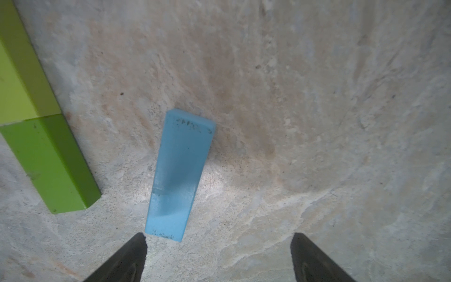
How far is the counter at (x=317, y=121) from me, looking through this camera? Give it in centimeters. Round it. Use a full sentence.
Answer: The counter at (x=317, y=121) sits 10cm from the camera.
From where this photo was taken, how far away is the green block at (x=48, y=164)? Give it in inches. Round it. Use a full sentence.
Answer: The estimated depth of the green block at (x=48, y=164) from the camera is 4in.
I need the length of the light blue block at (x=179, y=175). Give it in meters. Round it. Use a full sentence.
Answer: The overall length of the light blue block at (x=179, y=175) works out to 0.09m.
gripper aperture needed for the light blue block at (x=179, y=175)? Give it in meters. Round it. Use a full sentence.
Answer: From the image, the width of the light blue block at (x=179, y=175) is estimated at 0.03m.
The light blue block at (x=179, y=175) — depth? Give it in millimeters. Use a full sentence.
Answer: Seen from the camera, the light blue block at (x=179, y=175) lies at a depth of 101mm.
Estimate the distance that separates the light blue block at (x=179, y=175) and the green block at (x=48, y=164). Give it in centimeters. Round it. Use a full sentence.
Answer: The direct distance between the light blue block at (x=179, y=175) and the green block at (x=48, y=164) works out to 8cm.
